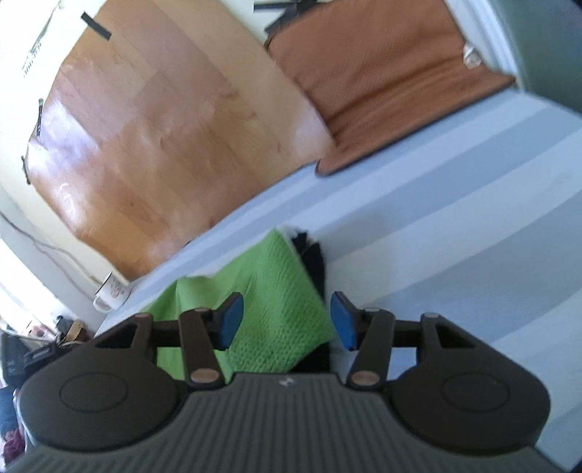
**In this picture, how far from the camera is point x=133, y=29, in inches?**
14.3 in.

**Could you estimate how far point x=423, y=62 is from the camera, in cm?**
36.7 cm.

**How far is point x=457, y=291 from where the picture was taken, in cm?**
14.8 cm.

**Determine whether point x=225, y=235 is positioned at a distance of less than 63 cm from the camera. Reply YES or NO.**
YES.

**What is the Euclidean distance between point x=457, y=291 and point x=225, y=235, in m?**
0.409 m.

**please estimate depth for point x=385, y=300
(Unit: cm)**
18.4 cm.

